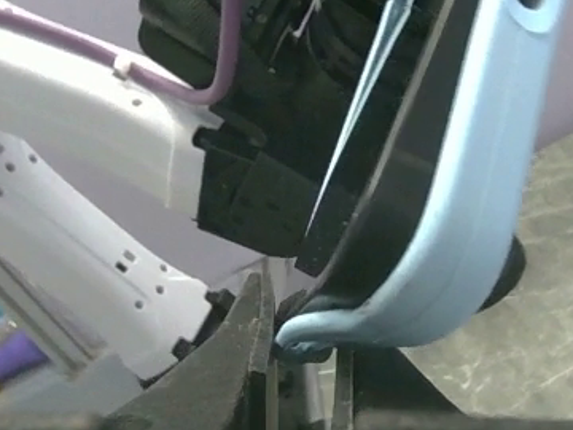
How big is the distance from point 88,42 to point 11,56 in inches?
1.44

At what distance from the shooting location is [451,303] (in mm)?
84

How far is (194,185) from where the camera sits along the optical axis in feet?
1.109

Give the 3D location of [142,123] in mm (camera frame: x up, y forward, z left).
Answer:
(44, 335, 68)

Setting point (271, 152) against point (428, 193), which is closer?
point (428, 193)

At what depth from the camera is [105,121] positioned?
0.344 metres

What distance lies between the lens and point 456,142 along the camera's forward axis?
81mm

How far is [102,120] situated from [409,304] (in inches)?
11.25

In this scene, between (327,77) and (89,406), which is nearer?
(327,77)

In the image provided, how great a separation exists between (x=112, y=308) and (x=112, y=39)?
31.6cm

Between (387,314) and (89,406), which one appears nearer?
(387,314)

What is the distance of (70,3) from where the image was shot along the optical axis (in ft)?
2.147

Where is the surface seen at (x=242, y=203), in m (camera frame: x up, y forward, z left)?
(0.006, 0.331, 0.020)

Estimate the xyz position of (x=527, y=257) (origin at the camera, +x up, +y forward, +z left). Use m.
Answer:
(-0.037, 0.596, -0.214)

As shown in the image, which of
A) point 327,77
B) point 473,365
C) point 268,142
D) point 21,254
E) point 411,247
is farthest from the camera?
point 473,365

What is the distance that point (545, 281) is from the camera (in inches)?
22.09

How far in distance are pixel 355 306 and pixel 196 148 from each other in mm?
245

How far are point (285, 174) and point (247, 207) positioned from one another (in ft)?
0.100

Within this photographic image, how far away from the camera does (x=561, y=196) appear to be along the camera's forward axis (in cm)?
63.7

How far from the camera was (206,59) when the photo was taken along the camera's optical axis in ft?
0.993

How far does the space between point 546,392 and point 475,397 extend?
5.4 centimetres

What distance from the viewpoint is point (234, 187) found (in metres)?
0.328

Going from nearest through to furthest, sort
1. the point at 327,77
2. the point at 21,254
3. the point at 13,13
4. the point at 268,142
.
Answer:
the point at 327,77 < the point at 268,142 < the point at 13,13 < the point at 21,254
